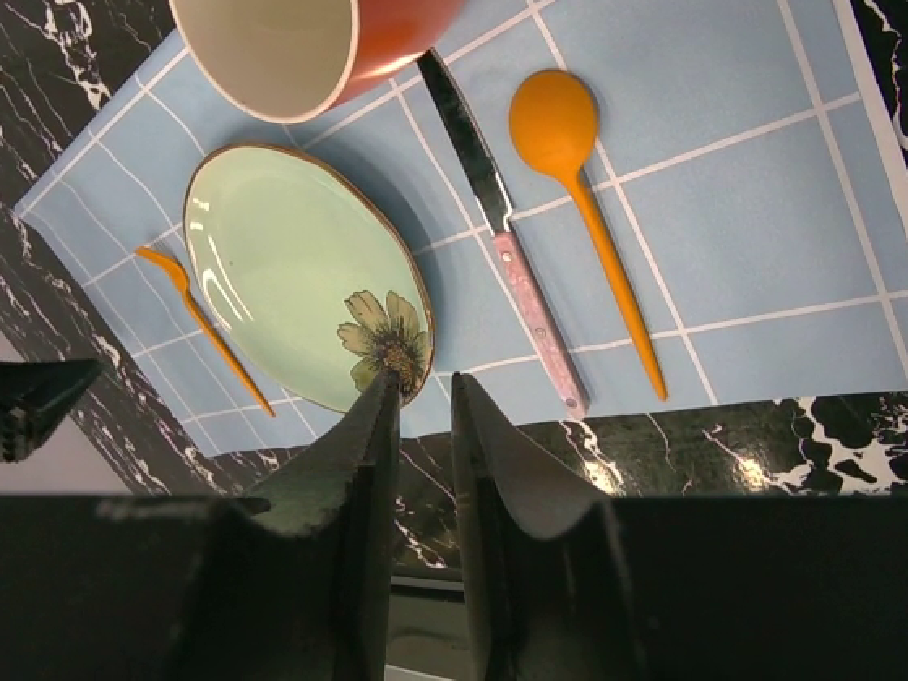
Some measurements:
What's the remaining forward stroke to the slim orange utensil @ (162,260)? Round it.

11 inches.

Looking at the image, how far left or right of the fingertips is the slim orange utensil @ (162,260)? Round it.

Left 8 inches.

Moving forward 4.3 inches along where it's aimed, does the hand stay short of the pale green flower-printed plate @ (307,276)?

Yes.

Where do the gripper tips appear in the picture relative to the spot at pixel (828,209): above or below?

Below.

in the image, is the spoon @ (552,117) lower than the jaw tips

No.

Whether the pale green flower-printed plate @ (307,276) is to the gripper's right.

No.

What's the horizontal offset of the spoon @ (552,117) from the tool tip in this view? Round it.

Right 2 inches.

